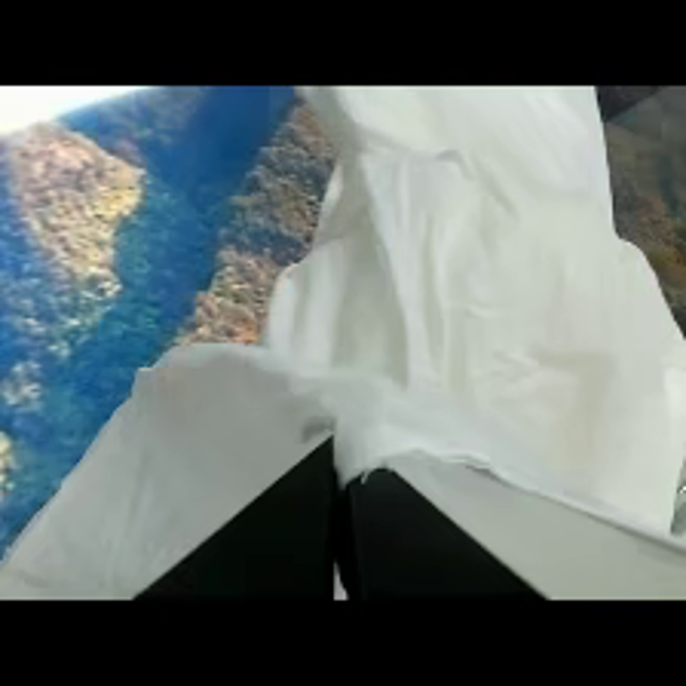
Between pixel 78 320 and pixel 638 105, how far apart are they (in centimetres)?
49.5

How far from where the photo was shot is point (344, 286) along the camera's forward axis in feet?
1.265

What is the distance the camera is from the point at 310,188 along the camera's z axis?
1.409ft

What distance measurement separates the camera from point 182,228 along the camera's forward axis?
1.264 feet

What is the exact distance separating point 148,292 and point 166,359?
1.39 inches

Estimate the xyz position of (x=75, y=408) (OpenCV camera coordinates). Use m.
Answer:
(-0.115, 0.025, 0.347)

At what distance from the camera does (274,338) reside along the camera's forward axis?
0.382m

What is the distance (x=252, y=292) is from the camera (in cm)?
40.2

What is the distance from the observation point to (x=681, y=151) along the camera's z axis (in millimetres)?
634

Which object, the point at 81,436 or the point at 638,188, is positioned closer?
the point at 81,436

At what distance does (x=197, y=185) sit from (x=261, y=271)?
2.25 inches

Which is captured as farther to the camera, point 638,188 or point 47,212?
point 638,188

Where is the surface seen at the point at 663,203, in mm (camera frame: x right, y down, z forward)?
(286, -126, 612)

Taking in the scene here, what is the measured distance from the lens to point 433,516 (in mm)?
124

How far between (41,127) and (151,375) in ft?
0.428

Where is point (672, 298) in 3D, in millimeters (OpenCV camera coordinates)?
(291, -47, 607)

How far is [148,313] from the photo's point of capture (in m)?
0.370

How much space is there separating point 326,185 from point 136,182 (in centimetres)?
11.6

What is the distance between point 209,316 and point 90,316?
62mm

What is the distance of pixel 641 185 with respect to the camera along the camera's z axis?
60.0 cm

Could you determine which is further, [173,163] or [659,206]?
[659,206]
